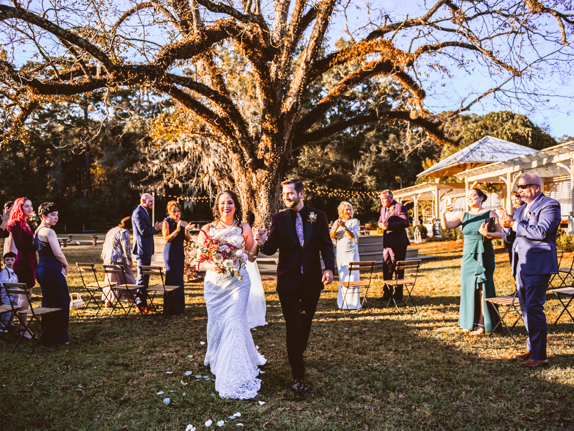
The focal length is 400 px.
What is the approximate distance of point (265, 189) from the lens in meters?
13.3

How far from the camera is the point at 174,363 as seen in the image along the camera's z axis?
508 cm

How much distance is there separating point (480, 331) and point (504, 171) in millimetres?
15324

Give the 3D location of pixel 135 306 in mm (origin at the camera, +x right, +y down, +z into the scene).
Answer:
(-3213, 1918, 8403)

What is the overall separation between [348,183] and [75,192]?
31.1 meters

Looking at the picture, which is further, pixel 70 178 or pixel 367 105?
pixel 70 178

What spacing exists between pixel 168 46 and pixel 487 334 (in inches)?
383

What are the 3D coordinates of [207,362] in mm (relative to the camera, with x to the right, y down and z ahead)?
(-987, 1821, 4935)

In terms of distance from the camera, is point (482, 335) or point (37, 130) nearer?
point (482, 335)

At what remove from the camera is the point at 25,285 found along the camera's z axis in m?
5.17

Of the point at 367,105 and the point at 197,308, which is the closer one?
the point at 197,308

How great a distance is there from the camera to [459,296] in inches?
351

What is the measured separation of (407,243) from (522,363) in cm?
425

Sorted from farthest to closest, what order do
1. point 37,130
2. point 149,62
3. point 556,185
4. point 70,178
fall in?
point 70,178 → point 37,130 → point 556,185 → point 149,62

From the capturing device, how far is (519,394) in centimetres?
410

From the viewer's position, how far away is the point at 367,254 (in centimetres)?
1488

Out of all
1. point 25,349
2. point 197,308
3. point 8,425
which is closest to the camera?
point 8,425

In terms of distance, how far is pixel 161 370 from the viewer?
486 cm

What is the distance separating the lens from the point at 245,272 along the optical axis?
4607mm

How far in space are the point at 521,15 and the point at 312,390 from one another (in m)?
11.9

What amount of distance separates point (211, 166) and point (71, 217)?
23208mm

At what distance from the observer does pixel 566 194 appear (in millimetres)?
21592

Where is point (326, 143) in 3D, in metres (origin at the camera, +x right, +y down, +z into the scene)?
(3.49, -6.40, 35.72)
